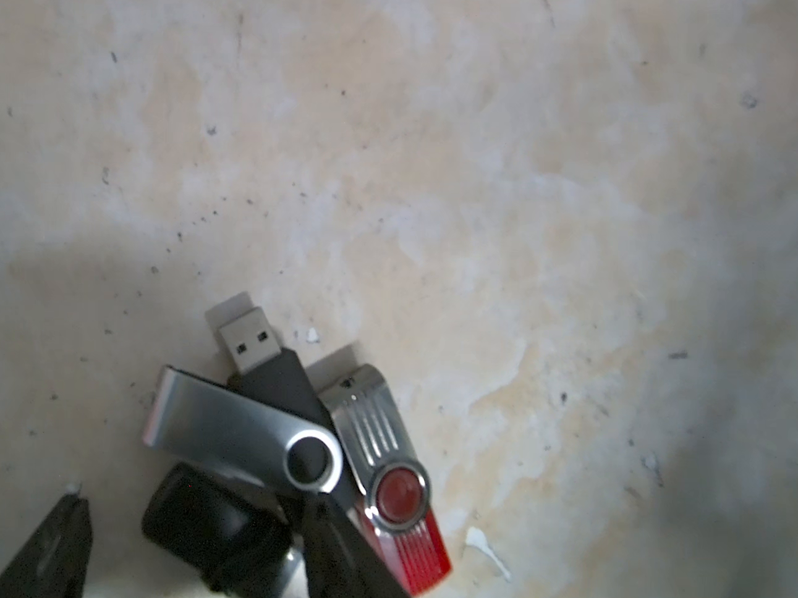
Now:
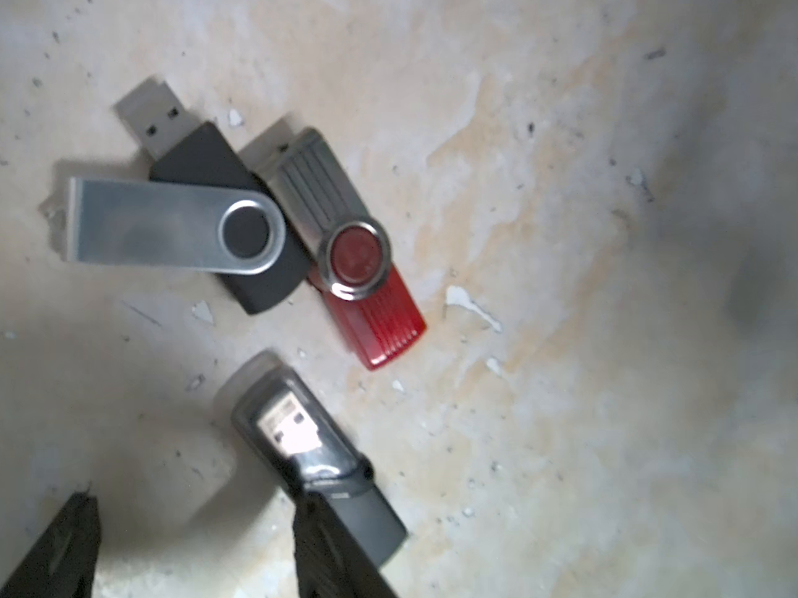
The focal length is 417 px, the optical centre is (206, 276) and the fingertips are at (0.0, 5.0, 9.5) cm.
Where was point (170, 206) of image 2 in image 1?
[247, 420]
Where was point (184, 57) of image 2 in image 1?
[281, 275]
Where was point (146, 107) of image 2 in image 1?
[241, 327]
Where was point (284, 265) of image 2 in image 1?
[332, 492]
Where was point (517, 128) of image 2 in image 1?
[551, 395]
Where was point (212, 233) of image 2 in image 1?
[279, 453]
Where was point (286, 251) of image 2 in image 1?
[340, 482]
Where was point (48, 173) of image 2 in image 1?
[142, 349]
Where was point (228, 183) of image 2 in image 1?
[299, 411]
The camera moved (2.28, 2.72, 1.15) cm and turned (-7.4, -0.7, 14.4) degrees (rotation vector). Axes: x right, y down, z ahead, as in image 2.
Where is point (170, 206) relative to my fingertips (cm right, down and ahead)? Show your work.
Match in image 1: (247, 420)
Lens distortion: small, but non-square pixels can throw off triangulation
Depth by eye ≈ 8.3 cm
Right of the camera = (x − centre x) × depth ÷ focal length = (170 − 206) × 8.3 ÷ 417 = -0.7 cm
Down from the camera = (y − centre y) × depth ÷ focal length = (206 − 276) × 8.3 ÷ 417 = -1.4 cm
Offset = (right, down, depth) − fingertips = (-0.7, -1.4, 8.3) − (0.0, 5.0, 9.5) = (-0.7, -6.4, -1.2) cm
Between the fingers? no
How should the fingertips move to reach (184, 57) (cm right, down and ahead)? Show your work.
Match in image 1: (281, 275)
Lens distortion: small, but non-square pixels can throw off triangulation
Depth by eye ≈ 9.3 cm
Right of the camera ≈ -0.5 cm
Down from the camera ≈ -4.6 cm
Offset = (right, down, depth) − fingertips = (-0.5, -4.6, 9.3) − (0.0, 5.0, 9.5) = (-0.5, -9.6, -0.2) cm
Between the fingers? no
